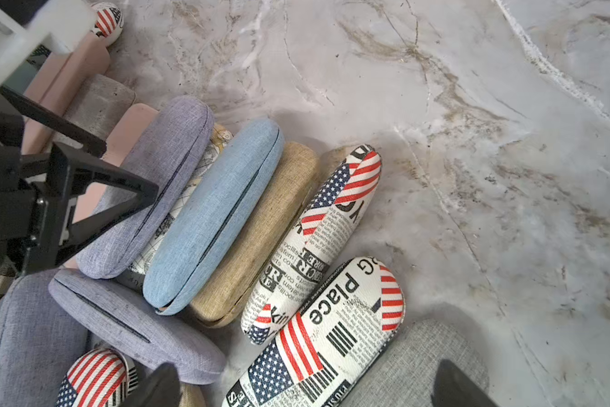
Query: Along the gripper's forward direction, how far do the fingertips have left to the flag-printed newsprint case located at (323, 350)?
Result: 8.5 cm
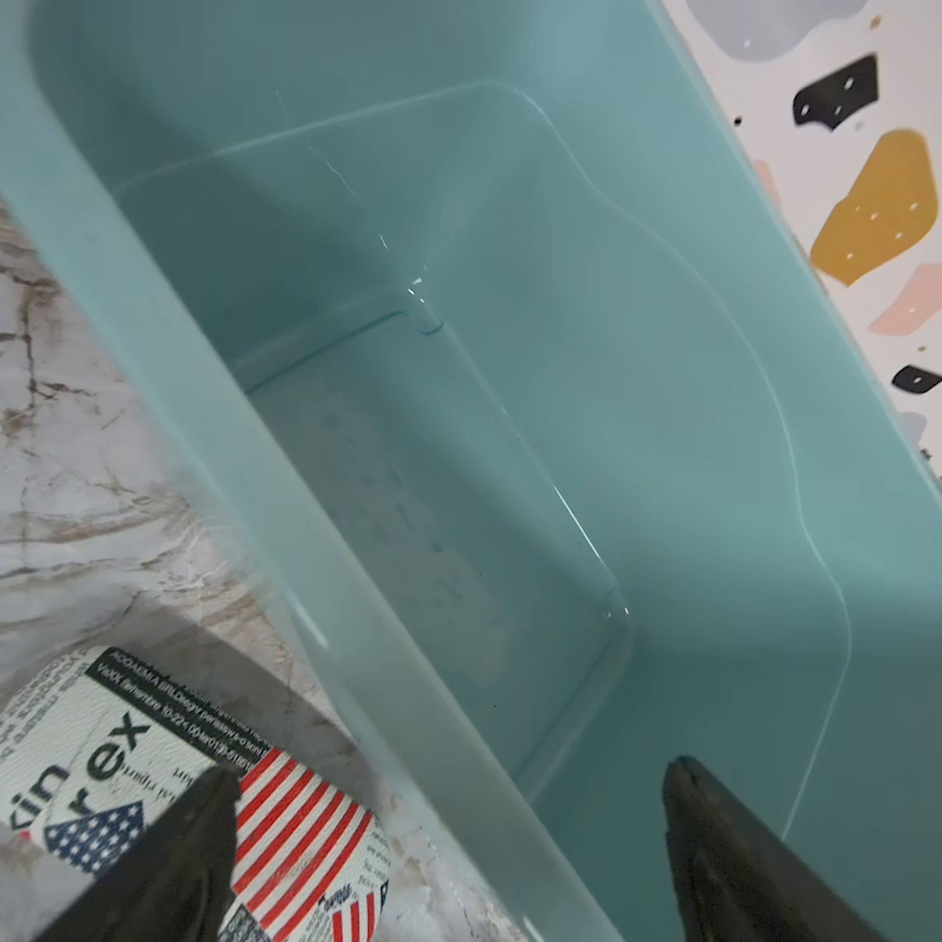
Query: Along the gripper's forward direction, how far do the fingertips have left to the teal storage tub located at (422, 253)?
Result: 26.0 cm
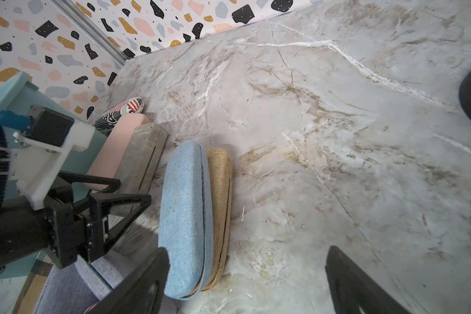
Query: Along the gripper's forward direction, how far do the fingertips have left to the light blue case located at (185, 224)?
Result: 6.1 cm
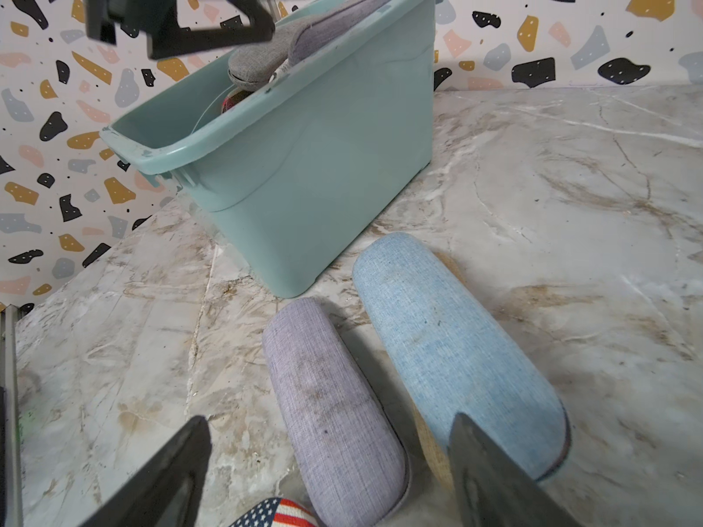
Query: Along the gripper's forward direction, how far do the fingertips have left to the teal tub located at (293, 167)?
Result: 17.4 cm
